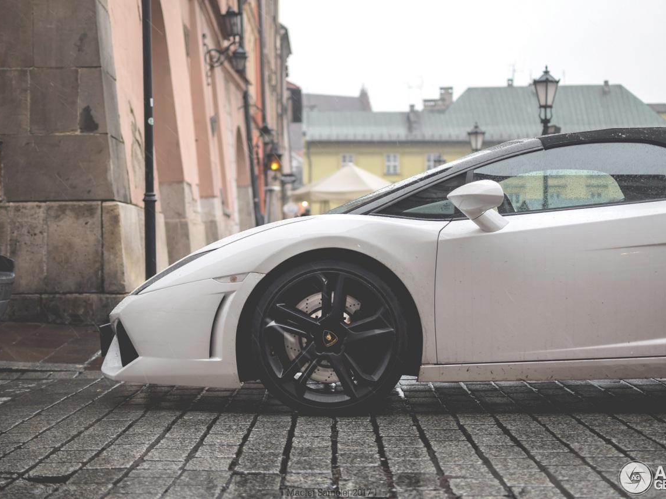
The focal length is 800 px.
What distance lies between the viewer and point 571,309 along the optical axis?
11.9 ft

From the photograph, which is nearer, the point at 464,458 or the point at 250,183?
the point at 464,458

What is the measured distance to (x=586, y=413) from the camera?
12.4ft

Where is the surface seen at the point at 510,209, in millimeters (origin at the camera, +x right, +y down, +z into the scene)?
(844, -192, 3796)

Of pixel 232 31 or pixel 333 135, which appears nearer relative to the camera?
pixel 232 31

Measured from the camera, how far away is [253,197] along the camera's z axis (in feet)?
65.4

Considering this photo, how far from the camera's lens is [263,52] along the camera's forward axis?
29289mm

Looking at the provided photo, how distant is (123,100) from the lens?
8524 millimetres

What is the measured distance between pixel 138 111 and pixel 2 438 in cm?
644

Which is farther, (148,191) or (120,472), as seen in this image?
(148,191)

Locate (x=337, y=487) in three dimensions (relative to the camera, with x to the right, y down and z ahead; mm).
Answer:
(16, 794, 2656)

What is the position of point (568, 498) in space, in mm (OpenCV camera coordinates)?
(745, 789, 2524)

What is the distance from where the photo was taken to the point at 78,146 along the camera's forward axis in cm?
748

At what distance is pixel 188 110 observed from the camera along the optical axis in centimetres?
1351

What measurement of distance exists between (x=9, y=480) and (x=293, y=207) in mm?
32279

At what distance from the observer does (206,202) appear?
50.0 feet

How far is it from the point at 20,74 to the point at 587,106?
64987 millimetres

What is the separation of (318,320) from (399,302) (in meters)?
0.38

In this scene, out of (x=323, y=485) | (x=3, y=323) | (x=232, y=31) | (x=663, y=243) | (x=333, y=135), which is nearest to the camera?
(x=323, y=485)

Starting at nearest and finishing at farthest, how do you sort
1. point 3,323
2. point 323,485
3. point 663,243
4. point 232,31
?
point 323,485 → point 663,243 → point 3,323 → point 232,31

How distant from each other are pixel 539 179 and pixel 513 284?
22.6 inches

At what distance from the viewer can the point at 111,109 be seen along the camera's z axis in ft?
25.4

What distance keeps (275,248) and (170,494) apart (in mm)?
1396
